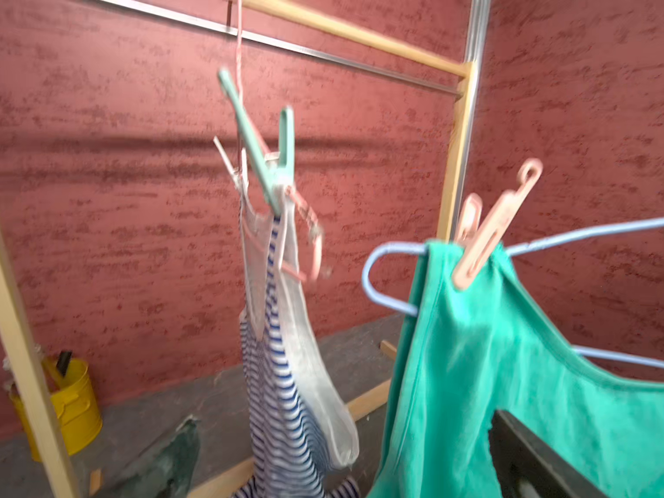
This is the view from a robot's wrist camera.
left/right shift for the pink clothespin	Right by 8.3 cm.
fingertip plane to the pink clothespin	9.2 cm.
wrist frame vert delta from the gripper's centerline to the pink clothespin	Up by 2.7 cm.
